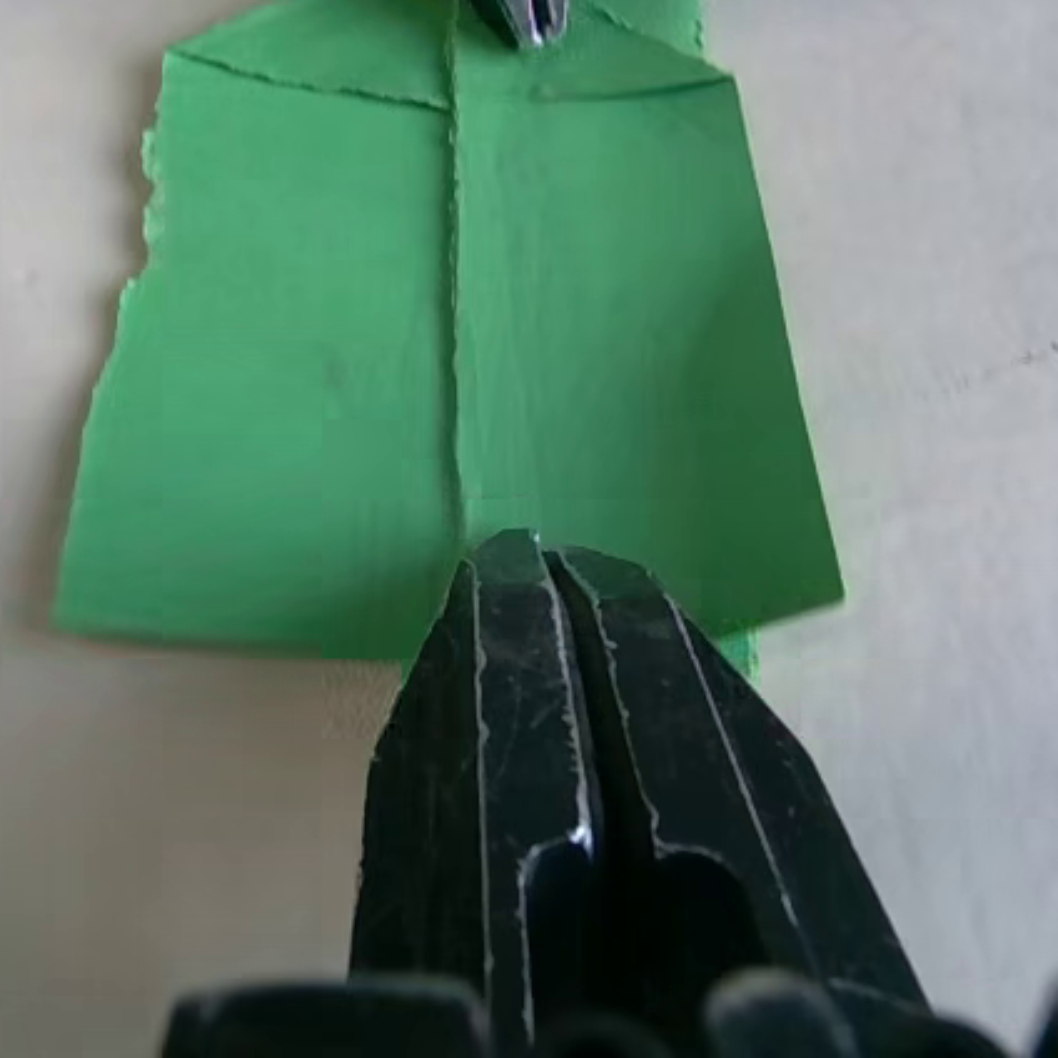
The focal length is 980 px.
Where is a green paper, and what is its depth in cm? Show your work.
Location: (450, 298)
Edges: (111, 363), (763, 226)
Span in pixels = sqrt((763 - 111)**2 + (363 - 226)**2) = 666 px
Physical span ~ 8.4 cm
Depth = focal length * physical span / span in pixels = 980 * 8.4 / 666 = 12.4 cm
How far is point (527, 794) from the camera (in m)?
0.060
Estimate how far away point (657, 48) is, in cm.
13.7
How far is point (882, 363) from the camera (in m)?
0.121
